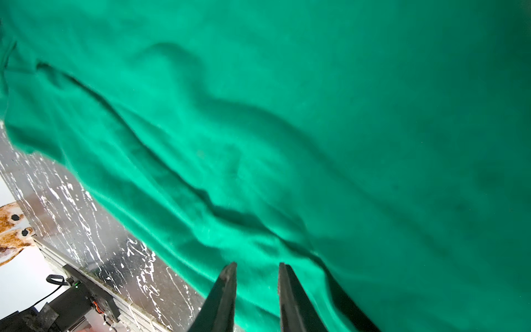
The in-plane displacement between the gripper axis and the green cloth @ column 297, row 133 amounts to 1.7 centimeters to the right and 6.4 centimeters up.
Counting only the direction the gripper points, the green cloth is ahead of the jaw tips by 1.6 centimeters.
